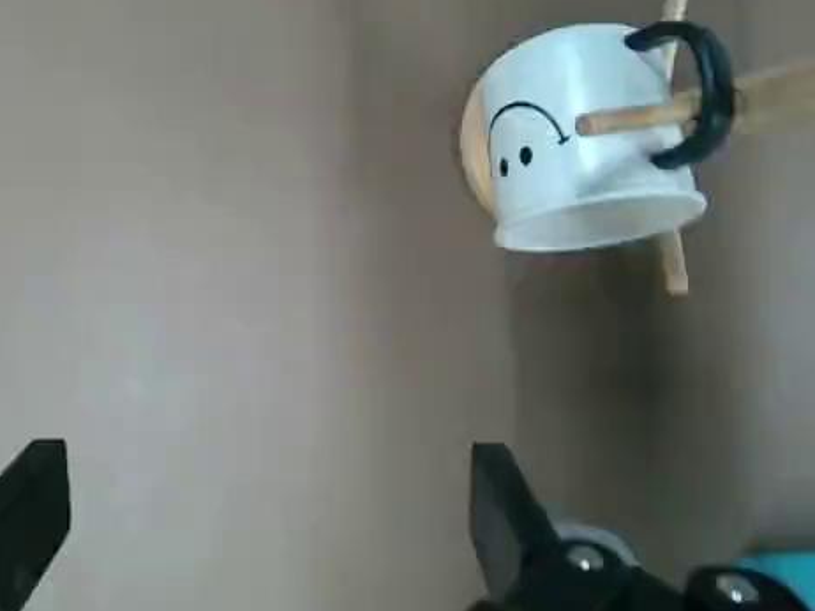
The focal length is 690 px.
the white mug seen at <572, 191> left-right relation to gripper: Right.
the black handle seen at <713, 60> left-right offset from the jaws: Right by 0.17 meters.
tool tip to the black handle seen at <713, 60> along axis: 0.13 meters.
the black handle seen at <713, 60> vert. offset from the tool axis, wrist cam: Up by 0.10 meters.
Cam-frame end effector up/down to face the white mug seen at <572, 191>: Up.
